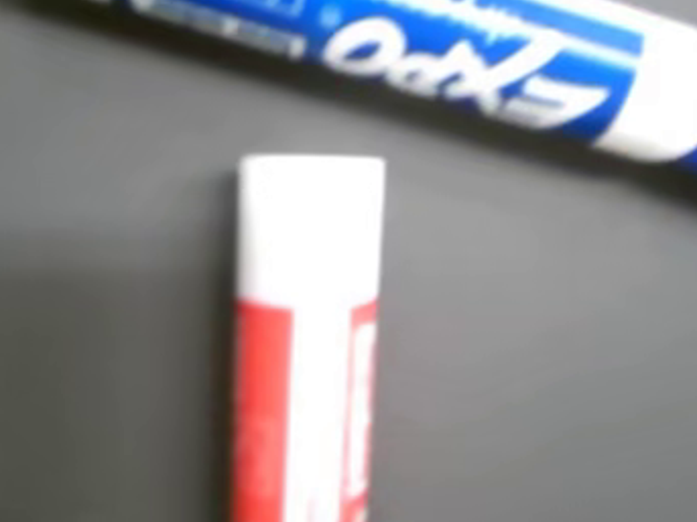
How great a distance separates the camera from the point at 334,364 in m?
0.09

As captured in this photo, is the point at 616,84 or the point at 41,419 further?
the point at 41,419

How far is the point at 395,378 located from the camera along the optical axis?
114 mm

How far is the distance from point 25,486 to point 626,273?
0.331 ft

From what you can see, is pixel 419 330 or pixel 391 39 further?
pixel 419 330

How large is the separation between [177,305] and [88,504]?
35 mm

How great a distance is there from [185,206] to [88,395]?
1.32 inches

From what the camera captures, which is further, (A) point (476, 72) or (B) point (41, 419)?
(B) point (41, 419)

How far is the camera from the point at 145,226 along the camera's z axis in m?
0.11

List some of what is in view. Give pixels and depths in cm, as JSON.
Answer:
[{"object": "blue marker", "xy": [425, 13], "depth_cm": 8.4}, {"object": "red marker", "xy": [301, 411], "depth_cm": 8.5}]

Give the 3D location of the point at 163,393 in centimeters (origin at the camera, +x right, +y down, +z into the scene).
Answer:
(-2.9, 2.1, 11.2)

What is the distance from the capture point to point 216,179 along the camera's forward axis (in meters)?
0.11

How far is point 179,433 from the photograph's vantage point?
113 millimetres

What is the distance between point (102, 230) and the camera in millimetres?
109

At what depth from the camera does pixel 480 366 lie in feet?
0.37

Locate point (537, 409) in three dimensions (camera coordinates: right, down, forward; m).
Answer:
(0.030, 0.024, 0.115)

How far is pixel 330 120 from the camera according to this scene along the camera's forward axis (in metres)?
0.11
